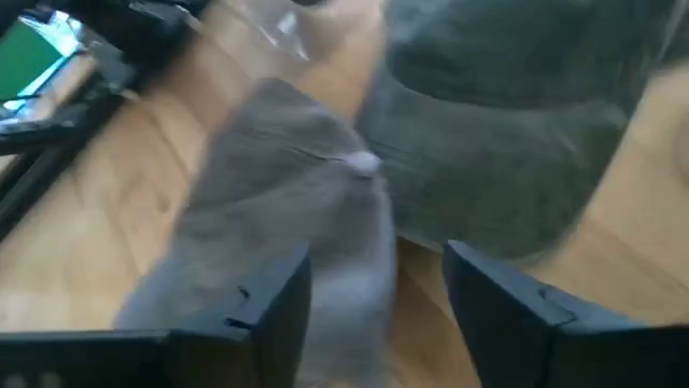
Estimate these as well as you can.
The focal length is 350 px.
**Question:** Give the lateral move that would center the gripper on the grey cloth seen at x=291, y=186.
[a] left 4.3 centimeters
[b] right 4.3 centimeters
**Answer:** a

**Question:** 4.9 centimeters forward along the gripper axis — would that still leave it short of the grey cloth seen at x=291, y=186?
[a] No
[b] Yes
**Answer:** b

